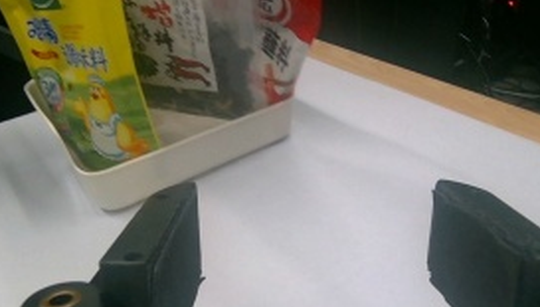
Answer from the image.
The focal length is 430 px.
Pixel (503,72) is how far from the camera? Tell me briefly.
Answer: Measured from the camera, pixel (503,72) is 1.999 metres away.
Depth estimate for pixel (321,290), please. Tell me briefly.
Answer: The distance between the lens and pixel (321,290) is 0.301 metres.
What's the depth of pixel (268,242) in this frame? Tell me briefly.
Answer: The distance between the lens and pixel (268,242) is 0.343 metres.
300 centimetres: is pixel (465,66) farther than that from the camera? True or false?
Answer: False
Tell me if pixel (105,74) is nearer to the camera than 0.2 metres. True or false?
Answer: False
